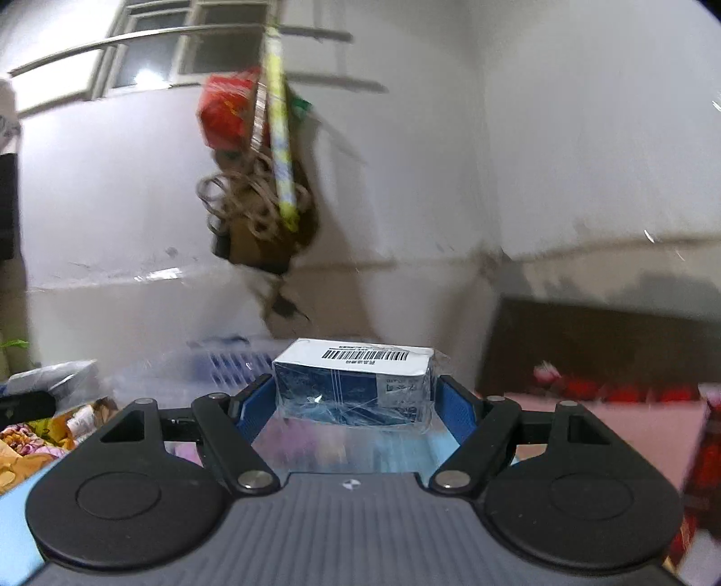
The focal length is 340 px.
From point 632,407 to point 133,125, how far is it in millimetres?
1631

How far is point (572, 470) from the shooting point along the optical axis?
0.050 meters

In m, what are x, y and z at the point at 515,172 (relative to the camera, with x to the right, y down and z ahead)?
(0.607, -0.496, 1.122)

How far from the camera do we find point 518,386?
3.267ft

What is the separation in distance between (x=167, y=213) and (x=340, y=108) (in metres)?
0.691

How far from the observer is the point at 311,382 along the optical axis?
0.130 meters

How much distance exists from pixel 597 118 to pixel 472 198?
0.596 m

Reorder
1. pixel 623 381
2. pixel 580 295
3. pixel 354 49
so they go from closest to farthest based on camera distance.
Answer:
1. pixel 623 381
2. pixel 580 295
3. pixel 354 49

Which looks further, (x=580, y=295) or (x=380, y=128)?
(x=380, y=128)

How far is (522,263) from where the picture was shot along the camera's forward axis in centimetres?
114.6

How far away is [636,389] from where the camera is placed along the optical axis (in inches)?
22.95

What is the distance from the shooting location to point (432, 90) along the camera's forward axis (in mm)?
1154

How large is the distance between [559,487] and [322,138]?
45.98 inches

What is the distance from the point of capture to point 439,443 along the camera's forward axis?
1.247 ft

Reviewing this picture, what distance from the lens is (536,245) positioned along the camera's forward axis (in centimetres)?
106.8

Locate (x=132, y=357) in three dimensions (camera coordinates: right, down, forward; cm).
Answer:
(-72.6, 18.2, 89.5)

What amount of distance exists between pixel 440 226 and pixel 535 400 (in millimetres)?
699

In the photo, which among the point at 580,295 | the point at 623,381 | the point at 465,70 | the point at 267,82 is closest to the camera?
the point at 623,381

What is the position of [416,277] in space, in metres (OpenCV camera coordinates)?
(0.205, -0.084, 1.167)

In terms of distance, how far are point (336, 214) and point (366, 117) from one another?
394mm

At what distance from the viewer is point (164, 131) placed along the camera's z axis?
0.880m

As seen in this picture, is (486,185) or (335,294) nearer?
(335,294)

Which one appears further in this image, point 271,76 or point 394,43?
point 394,43
